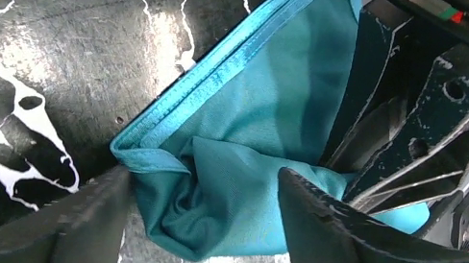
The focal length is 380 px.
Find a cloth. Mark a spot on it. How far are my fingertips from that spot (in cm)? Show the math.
Where the fingertips would meet: pixel (206, 177), depth: about 14.9 cm
Cloth: pixel (253, 112), depth: about 19.1 cm
Forward = object depth - fingertip depth = 19.1 - 14.9 = 4.2 cm
Right of the fingertips: about 2.3 cm
Down from the fingertips: about -2.7 cm
Distance = sqrt(forward^2 + right^2 + down^2) = sqrt(4.2^2 + 2.3^2 + (-2.7)^2) = 5.5 cm
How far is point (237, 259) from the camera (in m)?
0.21
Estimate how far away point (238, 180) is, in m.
0.16
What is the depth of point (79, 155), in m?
0.14
